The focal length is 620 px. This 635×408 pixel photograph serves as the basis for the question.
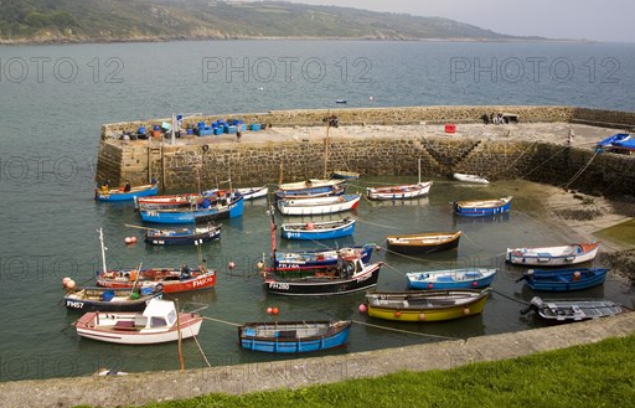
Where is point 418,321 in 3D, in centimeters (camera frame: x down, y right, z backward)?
(375, 322, -1990)

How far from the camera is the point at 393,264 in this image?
24885mm

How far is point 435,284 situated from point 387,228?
300 inches

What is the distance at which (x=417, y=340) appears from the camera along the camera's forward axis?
18957 millimetres

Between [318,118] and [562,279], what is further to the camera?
[318,118]

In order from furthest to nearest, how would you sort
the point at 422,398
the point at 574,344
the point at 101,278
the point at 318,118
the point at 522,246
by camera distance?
the point at 318,118
the point at 522,246
the point at 101,278
the point at 574,344
the point at 422,398

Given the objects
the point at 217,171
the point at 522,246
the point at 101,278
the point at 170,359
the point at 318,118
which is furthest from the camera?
the point at 318,118

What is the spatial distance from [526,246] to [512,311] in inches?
257

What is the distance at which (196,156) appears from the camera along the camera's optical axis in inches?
1419

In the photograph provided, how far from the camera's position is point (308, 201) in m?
31.7

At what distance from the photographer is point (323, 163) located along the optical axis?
37.9 metres

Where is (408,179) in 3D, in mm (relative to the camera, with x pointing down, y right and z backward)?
(-1525, 5599, -38209)

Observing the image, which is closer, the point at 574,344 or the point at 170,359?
the point at 574,344

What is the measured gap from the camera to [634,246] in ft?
83.0

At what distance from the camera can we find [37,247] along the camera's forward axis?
2660 centimetres

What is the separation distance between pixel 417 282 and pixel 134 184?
19462 mm

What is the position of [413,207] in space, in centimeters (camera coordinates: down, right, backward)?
(19, 505, -3268)

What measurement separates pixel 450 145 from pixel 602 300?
1946cm

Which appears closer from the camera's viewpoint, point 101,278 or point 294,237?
point 101,278

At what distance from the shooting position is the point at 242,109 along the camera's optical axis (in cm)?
6706

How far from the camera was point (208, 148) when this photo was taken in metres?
36.2

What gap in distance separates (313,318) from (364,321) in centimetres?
171

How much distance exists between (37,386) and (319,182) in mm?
24196
